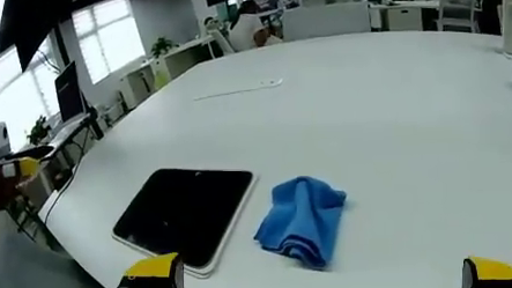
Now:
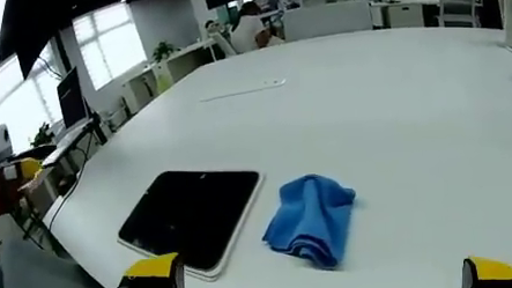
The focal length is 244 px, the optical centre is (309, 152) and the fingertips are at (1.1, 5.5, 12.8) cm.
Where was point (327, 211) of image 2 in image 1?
[318, 212]
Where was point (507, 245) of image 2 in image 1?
[500, 247]
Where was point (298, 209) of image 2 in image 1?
[290, 210]
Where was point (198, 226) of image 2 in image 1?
[191, 223]
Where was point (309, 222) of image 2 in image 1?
[299, 223]
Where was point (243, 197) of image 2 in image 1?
[236, 196]
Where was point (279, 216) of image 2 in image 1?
[270, 217]
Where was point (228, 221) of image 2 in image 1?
[221, 220]
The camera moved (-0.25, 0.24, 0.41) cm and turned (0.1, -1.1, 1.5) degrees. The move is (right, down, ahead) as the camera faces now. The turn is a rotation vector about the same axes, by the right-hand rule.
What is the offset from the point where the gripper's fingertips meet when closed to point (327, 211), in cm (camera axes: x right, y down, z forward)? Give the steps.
In image 1: (318, 212)
Lens distortion: small
Without the rotation = (318, 212) rotated by (-0.1, 1.1, -1.5) degrees = (324, 212)
Shift in x = 324 − 327 = -3 px, too small to triangulate
Depth by eye ≈ 24.4 cm
Right of the camera = (x − centre x) × depth ÷ focal length = (327 − 309) × 24.4 ÷ 244 = 1.8 cm
Down from the camera = (y − centre y) × depth ÷ focal length = (211 − 152) × 24.4 ÷ 244 = 5.9 cm
From the fingertips = (right, down, depth) − fingertips = (1.8, 5.9, 24.4) − (1.1, 5.5, 12.8) = (0.7, 0.4, 11.6) cm
Between the fingers? no
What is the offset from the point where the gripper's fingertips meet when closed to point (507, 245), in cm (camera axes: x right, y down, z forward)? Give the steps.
In image 1: (500, 247)
Lens distortion: too large to triangulate
Depth by eye ≈ 16.5 cm
Right of the camera ≈ 19.3 cm
Down from the camera ≈ 9.1 cm
From the fingertips = (right, down, depth) − fingertips = (19.3, 9.1, 16.5) − (1.1, 5.5, 12.8) = (18.2, 3.6, 3.7) cm
Between the fingers? no
